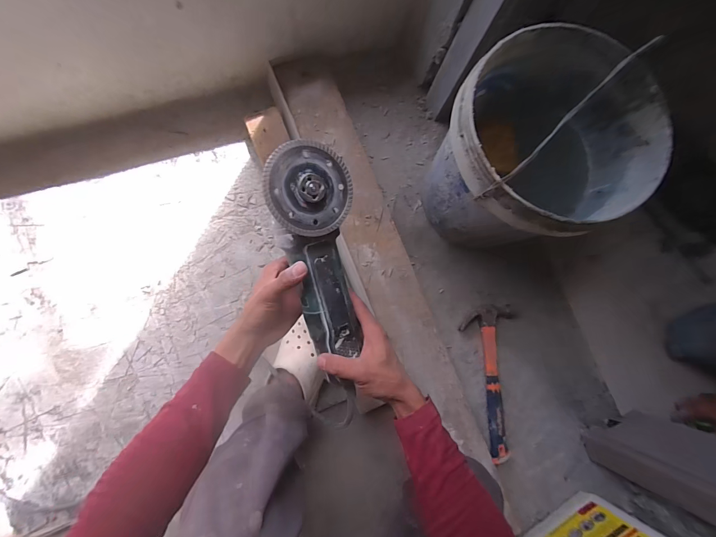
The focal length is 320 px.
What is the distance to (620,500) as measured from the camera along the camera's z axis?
0.66 m

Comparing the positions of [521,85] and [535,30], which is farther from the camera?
[521,85]

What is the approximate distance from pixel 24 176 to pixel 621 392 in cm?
161.5

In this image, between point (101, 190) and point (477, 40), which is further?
point (101, 190)

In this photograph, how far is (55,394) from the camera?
1.894ft

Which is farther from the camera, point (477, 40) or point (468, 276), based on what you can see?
point (468, 276)

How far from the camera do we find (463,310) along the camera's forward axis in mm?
746

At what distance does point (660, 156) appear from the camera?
44.9 centimetres

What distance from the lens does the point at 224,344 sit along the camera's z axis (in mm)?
377

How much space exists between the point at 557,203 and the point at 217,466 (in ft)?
2.28

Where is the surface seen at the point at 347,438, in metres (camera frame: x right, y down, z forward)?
(-0.022, 0.357, 0.666)

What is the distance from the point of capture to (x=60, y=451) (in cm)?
56.1

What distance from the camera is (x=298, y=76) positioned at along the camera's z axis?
68.3 cm

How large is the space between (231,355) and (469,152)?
1.351ft

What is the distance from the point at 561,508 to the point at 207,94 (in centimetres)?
115.9

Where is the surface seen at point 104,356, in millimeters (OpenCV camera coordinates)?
(-484, 169, 605)

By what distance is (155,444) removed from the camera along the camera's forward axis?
0.32 m

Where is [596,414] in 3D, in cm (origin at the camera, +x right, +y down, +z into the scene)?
(55.0, 33.7, 73.2)

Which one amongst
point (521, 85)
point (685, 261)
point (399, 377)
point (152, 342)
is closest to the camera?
point (399, 377)

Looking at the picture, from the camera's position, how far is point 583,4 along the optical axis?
500 millimetres

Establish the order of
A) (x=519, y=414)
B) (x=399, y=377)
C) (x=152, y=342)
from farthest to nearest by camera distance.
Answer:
(x=519, y=414) > (x=152, y=342) > (x=399, y=377)

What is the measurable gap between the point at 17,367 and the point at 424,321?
0.76 meters

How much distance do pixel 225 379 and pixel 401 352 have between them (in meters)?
0.36
